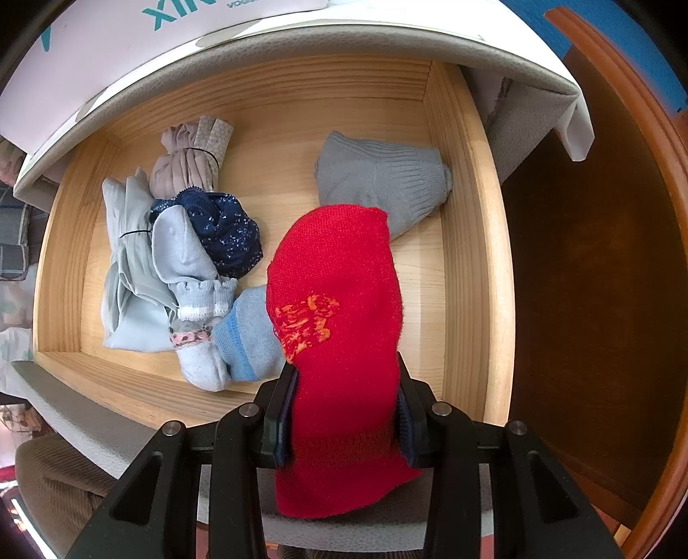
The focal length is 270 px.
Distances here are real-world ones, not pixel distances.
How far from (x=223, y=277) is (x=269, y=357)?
8.5cm

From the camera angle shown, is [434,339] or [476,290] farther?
[434,339]

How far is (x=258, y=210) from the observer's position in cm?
24.7

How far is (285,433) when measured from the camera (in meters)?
0.074

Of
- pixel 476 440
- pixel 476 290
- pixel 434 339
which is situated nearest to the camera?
pixel 476 440

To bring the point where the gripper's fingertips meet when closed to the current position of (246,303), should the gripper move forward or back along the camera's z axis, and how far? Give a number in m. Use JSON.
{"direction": "forward", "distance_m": 0.060}

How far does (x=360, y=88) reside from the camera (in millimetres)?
235

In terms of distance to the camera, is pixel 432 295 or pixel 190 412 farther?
pixel 432 295

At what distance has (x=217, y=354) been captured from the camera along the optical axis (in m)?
0.188

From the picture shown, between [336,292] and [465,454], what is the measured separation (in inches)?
3.00

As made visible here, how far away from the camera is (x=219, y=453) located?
0.056 m

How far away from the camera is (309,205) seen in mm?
243

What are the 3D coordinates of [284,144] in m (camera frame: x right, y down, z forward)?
(-0.061, -0.161, 0.252)

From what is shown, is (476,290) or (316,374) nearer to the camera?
(316,374)

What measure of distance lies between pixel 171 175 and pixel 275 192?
113mm

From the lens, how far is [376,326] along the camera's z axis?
0.104 m

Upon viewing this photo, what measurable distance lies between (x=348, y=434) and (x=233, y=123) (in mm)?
344

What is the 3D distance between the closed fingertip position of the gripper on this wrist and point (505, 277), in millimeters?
111

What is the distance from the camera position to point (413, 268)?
0.234 m

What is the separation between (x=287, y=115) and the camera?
0.256 meters

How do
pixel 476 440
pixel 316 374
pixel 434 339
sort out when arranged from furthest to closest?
pixel 434 339 → pixel 316 374 → pixel 476 440

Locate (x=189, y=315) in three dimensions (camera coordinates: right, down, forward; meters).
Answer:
(-0.119, 0.019, 0.184)

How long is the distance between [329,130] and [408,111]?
9.7cm

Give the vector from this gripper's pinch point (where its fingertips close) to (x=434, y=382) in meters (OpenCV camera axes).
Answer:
(0.086, 0.047, 0.091)

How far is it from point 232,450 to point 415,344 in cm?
19.5

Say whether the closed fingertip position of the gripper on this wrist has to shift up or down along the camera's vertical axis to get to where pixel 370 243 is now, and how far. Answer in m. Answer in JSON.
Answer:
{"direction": "up", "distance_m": 0.058}

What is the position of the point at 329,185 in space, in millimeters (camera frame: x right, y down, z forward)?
(-9, -87, 203)
